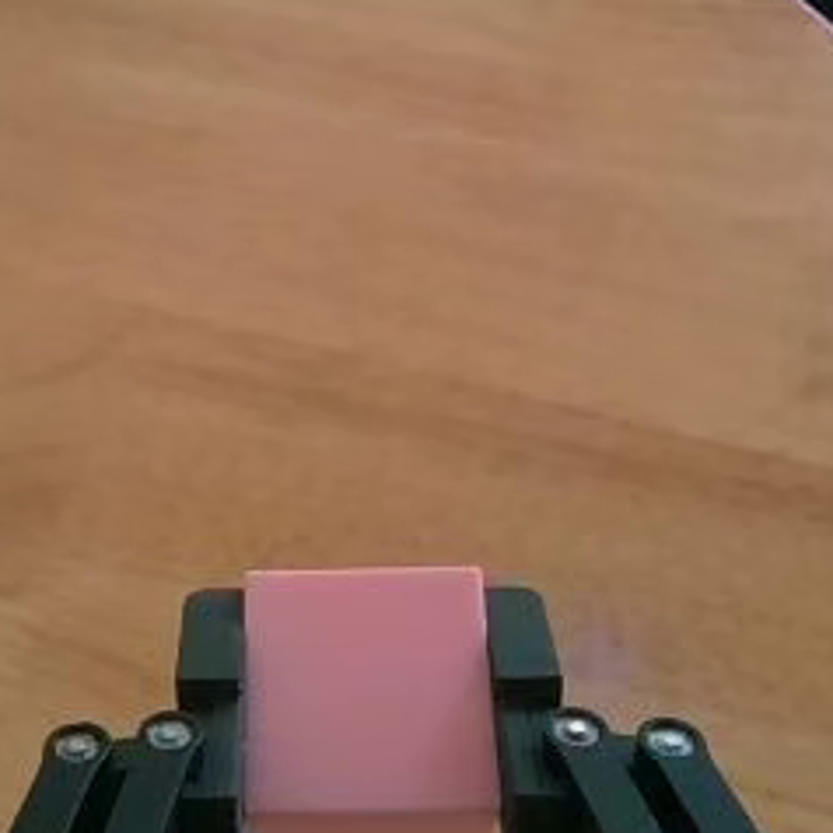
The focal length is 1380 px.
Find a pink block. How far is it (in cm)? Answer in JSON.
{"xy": [369, 659], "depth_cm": 16.5}
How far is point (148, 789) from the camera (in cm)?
13.8
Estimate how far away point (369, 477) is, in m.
0.295
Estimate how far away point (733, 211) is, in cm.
34.3
